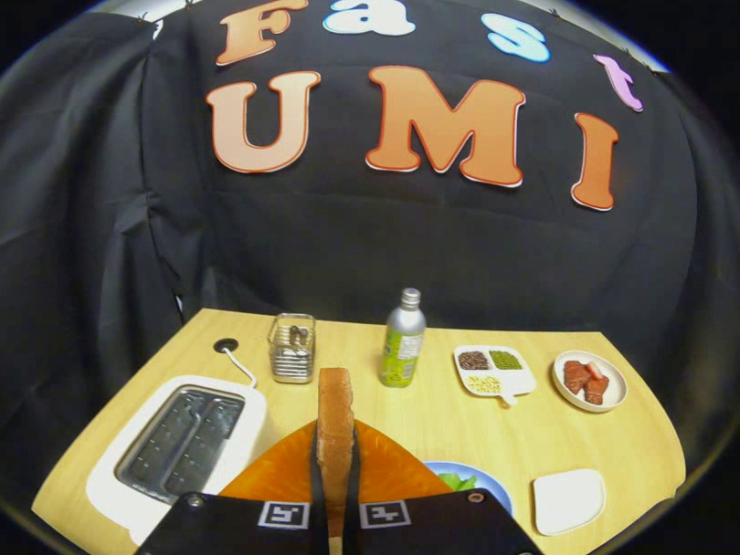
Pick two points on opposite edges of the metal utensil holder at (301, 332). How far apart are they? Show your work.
Real span ≈ 7.7 cm
Edges: (269, 348), (314, 348)
Span in the image = 314 - 269 = 45 px
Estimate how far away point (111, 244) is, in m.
0.648
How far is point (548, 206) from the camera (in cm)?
54.7
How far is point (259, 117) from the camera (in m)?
0.594
